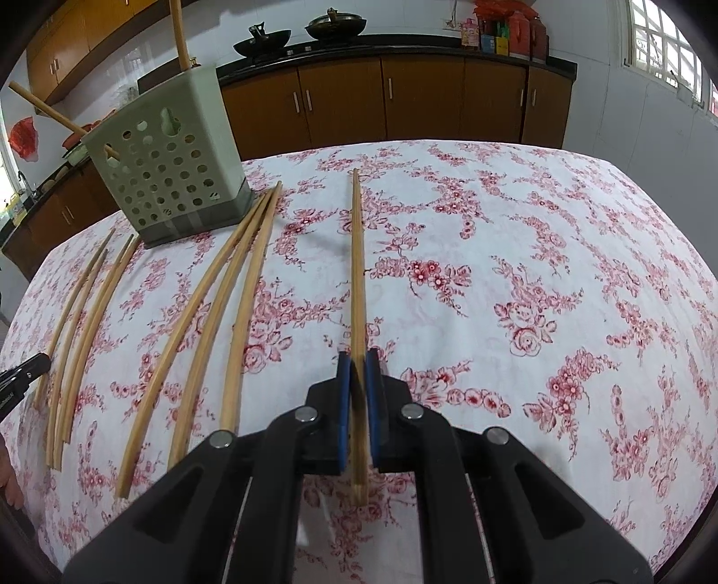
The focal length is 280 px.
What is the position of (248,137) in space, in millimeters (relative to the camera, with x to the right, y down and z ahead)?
(-543, -774, 1134)

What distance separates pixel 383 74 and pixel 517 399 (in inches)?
53.61

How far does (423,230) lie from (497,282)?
6.7 cm

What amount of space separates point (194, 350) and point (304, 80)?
1297 mm

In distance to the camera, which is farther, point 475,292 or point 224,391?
point 475,292

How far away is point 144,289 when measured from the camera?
183 mm

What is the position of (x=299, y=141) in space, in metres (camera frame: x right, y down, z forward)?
(-0.288, -0.754, 1.201)

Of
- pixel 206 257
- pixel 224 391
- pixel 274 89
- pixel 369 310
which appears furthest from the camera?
pixel 274 89

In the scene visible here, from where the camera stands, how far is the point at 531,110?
1.057 metres

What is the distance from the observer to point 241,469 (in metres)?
0.062

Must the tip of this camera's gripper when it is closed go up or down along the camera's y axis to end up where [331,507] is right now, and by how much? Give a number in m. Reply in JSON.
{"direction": "down", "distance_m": 0.052}

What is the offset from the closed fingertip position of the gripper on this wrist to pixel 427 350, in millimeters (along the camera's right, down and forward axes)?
(33, -8, 3)

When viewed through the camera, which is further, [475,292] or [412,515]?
[475,292]

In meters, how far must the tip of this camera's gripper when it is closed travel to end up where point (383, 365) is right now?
0.012

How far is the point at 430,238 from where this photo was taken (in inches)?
7.38

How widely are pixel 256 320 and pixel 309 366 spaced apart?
0.046 metres

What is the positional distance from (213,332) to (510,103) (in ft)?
5.419

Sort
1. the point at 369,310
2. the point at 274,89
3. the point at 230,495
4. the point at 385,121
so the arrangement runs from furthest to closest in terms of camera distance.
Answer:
the point at 385,121 → the point at 274,89 → the point at 369,310 → the point at 230,495

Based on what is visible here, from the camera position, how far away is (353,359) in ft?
0.425

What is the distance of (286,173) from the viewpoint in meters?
0.279

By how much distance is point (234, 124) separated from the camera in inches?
41.94

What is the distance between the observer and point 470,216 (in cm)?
20.3

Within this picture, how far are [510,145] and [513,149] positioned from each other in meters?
0.017

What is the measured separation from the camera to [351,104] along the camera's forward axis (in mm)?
1081

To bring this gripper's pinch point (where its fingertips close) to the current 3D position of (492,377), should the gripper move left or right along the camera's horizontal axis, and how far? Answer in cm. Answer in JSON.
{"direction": "right", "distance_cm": 6.5}

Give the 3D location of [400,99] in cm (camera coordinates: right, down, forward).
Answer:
(20.1, -92.4, 107.5)

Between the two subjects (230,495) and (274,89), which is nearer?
(230,495)
